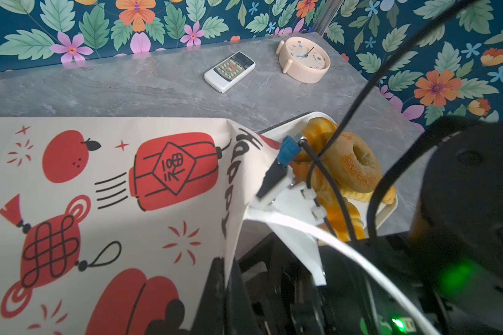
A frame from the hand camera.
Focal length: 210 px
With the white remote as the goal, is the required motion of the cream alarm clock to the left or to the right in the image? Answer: left
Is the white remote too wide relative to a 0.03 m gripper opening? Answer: yes
